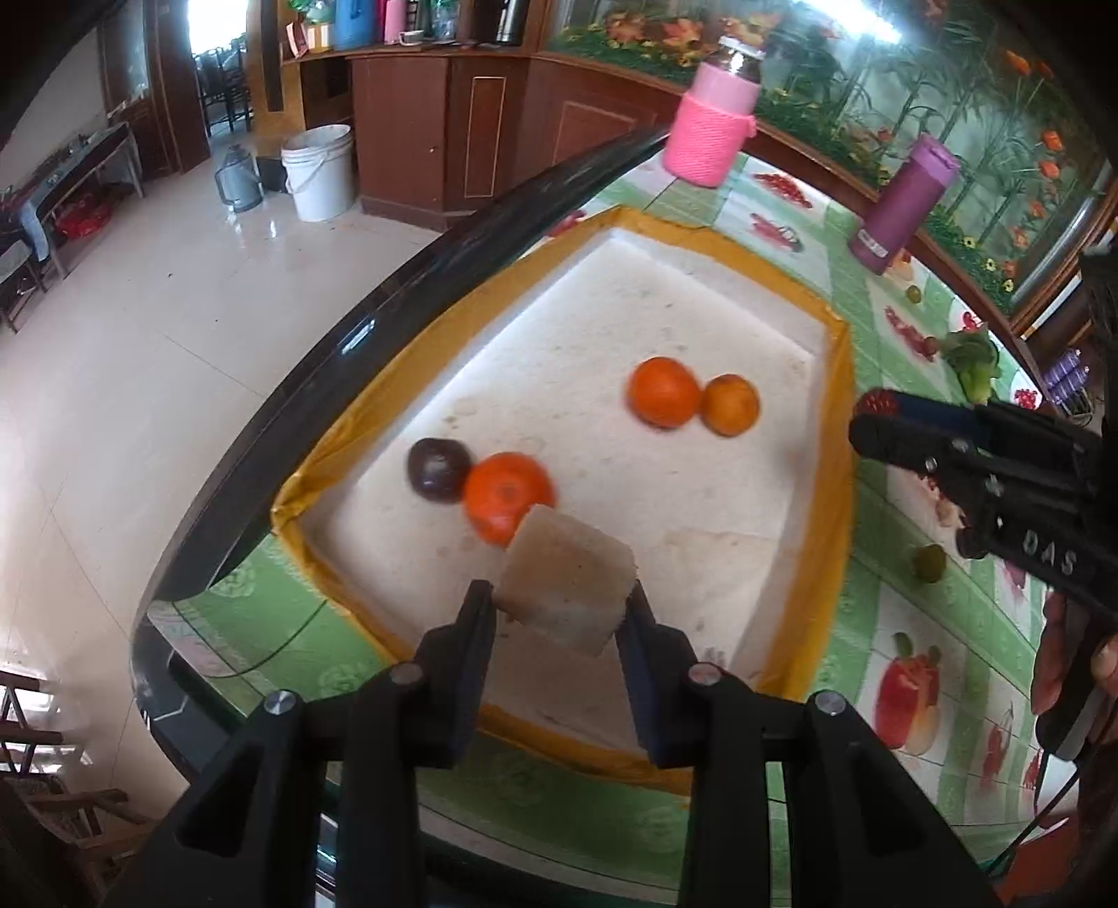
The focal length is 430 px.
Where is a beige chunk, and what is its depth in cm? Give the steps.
Pixel: (568, 578)
Opposite edges: (506, 551), (624, 610)
Size in pixels = √((624 − 506)² + (610 − 551)²) = 132 px
True size ≈ 3.3 cm
Distance = focal length × true size ÷ size in pixels = 430 × 3.3 ÷ 132 = 10.8 cm
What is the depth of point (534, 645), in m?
0.155
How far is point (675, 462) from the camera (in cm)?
20.4
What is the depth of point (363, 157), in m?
1.143
